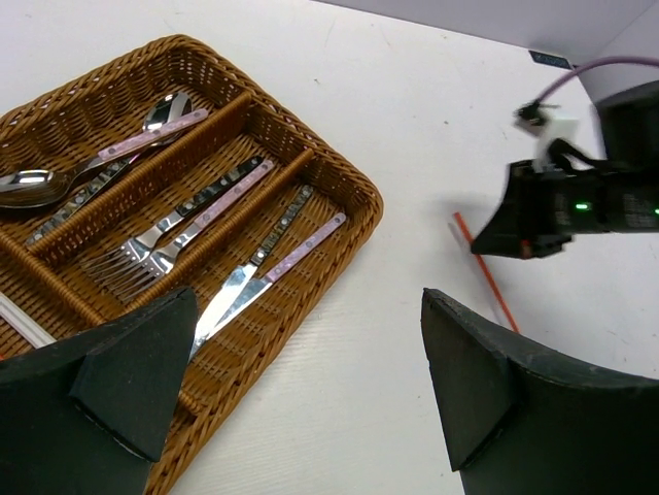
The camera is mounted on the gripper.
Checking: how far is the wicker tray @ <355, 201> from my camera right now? 43.9 cm
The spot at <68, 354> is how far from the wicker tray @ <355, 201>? 37.4 cm
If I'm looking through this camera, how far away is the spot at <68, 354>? 8.4 cm
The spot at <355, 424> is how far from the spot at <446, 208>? 29.7 cm
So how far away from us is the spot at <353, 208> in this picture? 44.6 cm
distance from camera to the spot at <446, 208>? 53.2 cm
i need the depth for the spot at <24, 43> 42.8 cm
